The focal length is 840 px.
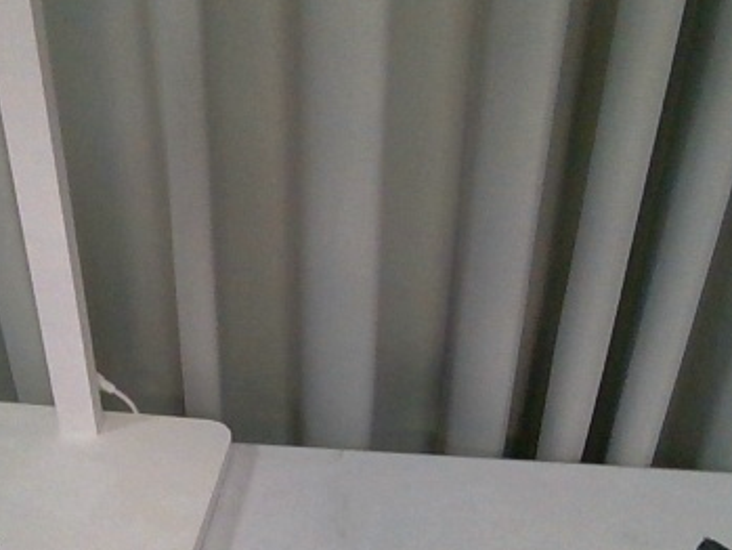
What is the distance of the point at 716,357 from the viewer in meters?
0.57

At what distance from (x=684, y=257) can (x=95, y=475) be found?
377mm

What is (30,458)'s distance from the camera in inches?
19.93

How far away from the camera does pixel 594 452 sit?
23.80 inches

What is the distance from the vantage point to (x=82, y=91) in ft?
1.78

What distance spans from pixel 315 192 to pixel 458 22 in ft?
0.43

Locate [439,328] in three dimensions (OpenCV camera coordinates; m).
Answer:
(0.050, 0.039, 0.599)

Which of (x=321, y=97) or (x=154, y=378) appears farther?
(x=154, y=378)

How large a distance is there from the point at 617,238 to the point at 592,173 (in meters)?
0.04

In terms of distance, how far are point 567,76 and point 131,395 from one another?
0.38 m

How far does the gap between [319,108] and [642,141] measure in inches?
7.33

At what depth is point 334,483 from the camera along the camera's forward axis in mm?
537

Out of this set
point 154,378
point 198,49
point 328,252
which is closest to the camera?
point 198,49

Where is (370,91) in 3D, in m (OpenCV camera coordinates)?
(0.001, -0.108, 0.516)

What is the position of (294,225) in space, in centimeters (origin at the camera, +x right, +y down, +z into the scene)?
(-4.9, -3.3, 57.1)

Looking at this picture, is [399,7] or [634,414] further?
[634,414]

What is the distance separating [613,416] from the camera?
1.935 feet

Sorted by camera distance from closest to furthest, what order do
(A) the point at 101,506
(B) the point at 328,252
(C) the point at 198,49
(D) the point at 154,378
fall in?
(A) the point at 101,506
(C) the point at 198,49
(B) the point at 328,252
(D) the point at 154,378

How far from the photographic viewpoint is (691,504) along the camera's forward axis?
542 mm

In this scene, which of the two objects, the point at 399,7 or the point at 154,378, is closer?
the point at 399,7

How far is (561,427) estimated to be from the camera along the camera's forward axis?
584 millimetres

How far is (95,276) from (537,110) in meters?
0.32

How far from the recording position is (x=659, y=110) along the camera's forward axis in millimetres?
488
